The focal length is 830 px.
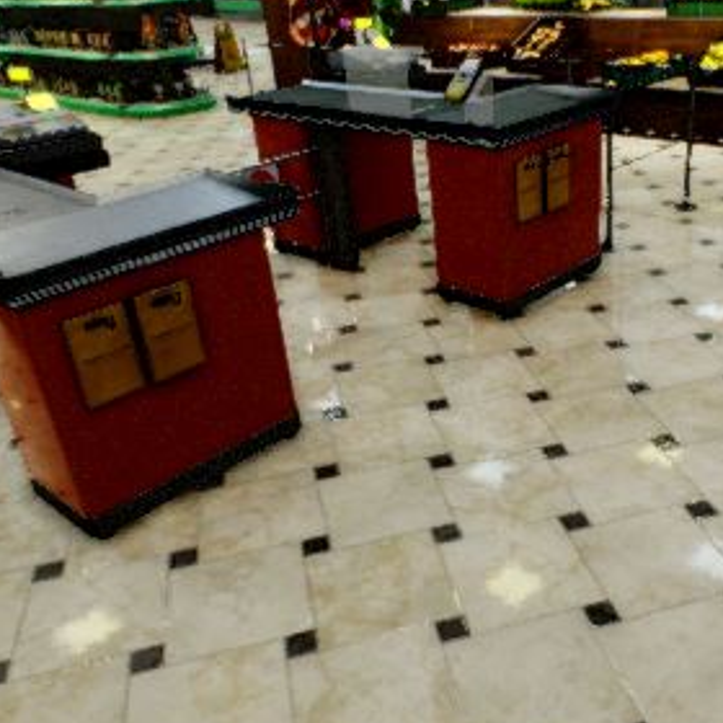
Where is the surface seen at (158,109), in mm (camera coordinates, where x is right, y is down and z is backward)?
(-2404, -3101, -10765)

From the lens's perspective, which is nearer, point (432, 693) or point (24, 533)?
point (432, 693)

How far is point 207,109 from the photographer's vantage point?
11080 millimetres

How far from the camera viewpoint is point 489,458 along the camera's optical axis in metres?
3.17

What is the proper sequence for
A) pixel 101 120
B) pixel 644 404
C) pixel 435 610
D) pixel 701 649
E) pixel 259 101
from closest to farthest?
pixel 701 649, pixel 435 610, pixel 644 404, pixel 259 101, pixel 101 120

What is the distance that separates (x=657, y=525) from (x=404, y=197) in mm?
3438

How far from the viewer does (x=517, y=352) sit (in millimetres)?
3941

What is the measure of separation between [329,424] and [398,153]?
2.54m

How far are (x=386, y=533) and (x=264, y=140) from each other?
3141mm

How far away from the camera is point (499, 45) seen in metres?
9.54

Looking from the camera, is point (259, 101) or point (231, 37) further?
point (231, 37)

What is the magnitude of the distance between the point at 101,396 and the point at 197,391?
14.1 inches

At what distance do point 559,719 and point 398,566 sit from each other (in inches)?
30.5

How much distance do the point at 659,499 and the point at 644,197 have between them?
3.75m

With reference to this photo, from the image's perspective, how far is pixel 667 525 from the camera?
2661 millimetres

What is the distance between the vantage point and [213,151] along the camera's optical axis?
8781 mm

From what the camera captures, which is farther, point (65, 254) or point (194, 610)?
point (65, 254)

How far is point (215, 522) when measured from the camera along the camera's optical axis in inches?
120

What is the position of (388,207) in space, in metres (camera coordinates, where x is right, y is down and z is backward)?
(0.21, -1.02, -5.53)

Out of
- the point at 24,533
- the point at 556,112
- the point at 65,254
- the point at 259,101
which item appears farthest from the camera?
the point at 259,101

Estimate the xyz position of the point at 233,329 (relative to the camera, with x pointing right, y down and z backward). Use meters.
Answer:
(-0.44, -0.12, -3.14)

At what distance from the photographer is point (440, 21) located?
10166mm

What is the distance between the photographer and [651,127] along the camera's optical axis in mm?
7514
